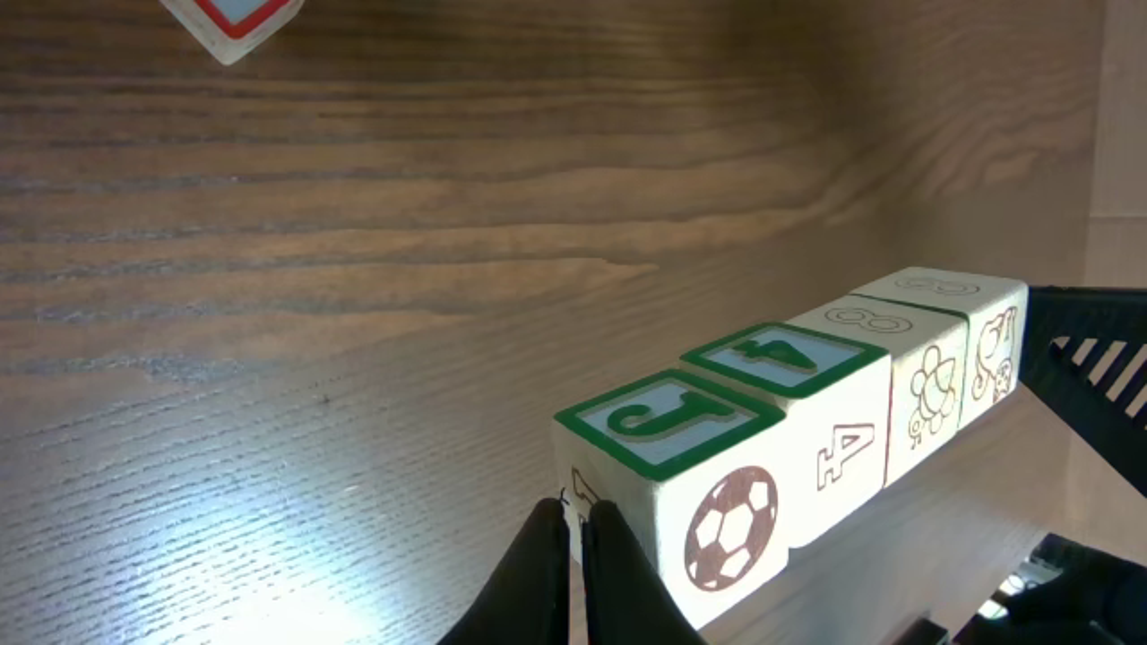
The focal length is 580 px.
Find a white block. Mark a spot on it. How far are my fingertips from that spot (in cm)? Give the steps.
Where the fingertips would meet: at (571, 529), depth ≈ 9.5 cm
White block: at (922, 334), depth ≈ 12.5 cm
Ahead = object depth - fingertip depth = 12.5 - 9.5 = 3.0 cm
Right of the fingertips ≈ 7.5 cm
Down from the fingertips ≈ -3.1 cm
Total distance = √(ahead² + right² + down²) = √(3.0² + 7.5² + (-3.1)²) = 8.7 cm
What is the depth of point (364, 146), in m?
0.20
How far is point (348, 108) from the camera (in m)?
0.20
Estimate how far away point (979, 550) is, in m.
0.59
